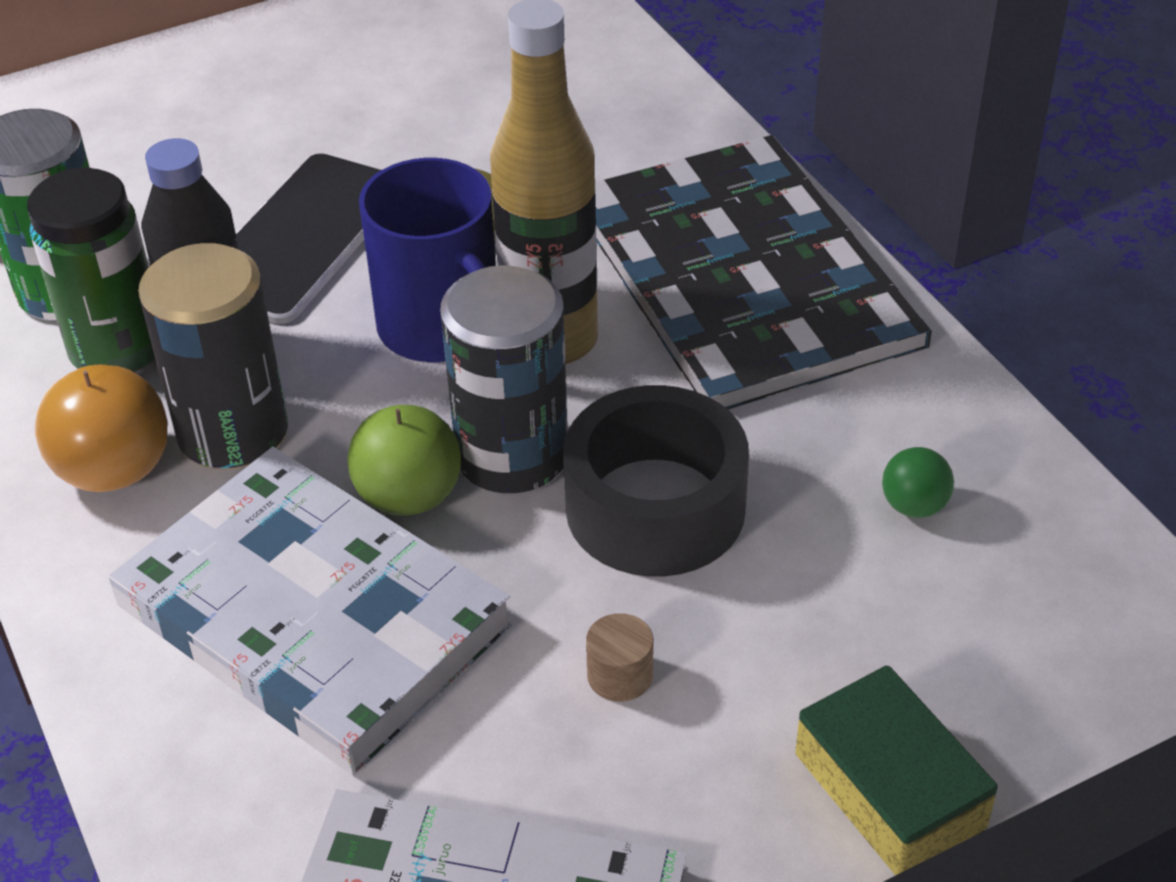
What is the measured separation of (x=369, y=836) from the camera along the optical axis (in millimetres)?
875

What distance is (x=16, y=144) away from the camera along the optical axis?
1.086 m

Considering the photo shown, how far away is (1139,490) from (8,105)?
4.064 ft

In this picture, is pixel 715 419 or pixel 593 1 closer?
pixel 715 419

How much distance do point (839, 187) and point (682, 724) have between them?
151.6 cm

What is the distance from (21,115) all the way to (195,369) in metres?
0.229

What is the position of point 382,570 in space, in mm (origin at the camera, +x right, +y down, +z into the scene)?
(-110, 69, 975)

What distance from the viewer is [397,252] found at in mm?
1066

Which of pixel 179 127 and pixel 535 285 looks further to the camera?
pixel 179 127

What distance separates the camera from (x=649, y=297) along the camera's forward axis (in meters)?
1.141

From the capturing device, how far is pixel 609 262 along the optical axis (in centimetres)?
118.9

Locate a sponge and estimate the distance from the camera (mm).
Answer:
(895, 769), 867 mm

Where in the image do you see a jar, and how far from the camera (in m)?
(92, 267), 1.053 m

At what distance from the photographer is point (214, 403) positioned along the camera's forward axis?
102.1 centimetres

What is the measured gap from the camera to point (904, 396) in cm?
109.7

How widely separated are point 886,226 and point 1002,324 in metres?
0.219

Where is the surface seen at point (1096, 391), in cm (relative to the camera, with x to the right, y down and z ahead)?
(57.8, -5.6, 207.7)

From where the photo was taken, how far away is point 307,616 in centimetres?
95.4

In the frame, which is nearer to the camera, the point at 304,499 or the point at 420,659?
the point at 420,659
